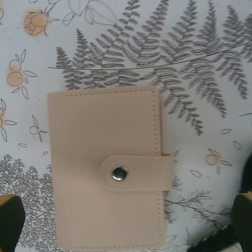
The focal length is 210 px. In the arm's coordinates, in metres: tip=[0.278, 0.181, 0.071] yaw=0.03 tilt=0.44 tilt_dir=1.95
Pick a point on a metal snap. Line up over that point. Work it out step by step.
Metal snap: at (119, 172)
Going straight down, the gripper lands at: (137, 182)
Gap right in the picture ≈ -0.011 m
Gap up in the picture ≈ 0.006 m
Picture right, in the arm's axes = (cos(yaw), sin(yaw)) = (cos(0.03), sin(0.03)) = (1.000, 0.030)
Picture up, in the arm's axes = (-sin(yaw), cos(yaw)) = (-0.030, 1.000)
Move = gap right × picture right + gap up × picture up = -0.011 × (1.000, 0.030) + 0.006 × (-0.030, 1.000) = (-0.011, 0.006) m
Target = tip + move = (0.278, 0.181) + (-0.011, 0.006) = (0.267, 0.187) m
Length of the move = √((-0.011)² + 0.006²) = 0.013 m
Already lined up (within 0.02 m)? 0.013 < 0.02, so yes
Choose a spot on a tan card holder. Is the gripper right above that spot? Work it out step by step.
Tan card holder: at (89, 138)
Going straight down, the gripper lands at: (137, 182)
Gap right in the picture ≈ -0.029 m
Gap up in the picture ≈ 0.026 m
Picture right, in the arm's axes = (cos(yaw), sin(yaw)) = (cos(0.03), sin(0.03)) = (1.000, 0.030)
Picture up, in the arm's axes = (-sin(yaw), cos(yaw)) = (-0.030, 1.000)
Move = gap right × picture right + gap up × picture up = -0.029 × (1.000, 0.030) + 0.026 × (-0.030, 1.000) = (-0.030, 0.025) m
Target = tip + move = (0.278, 0.181) + (-0.030, 0.025) = (0.248, 0.206) m
Length of the move = √((-0.030)² + 0.025²) = 0.039 m
Lined up (within 0.02 m)? 0.039 ≥ 0.02, so no
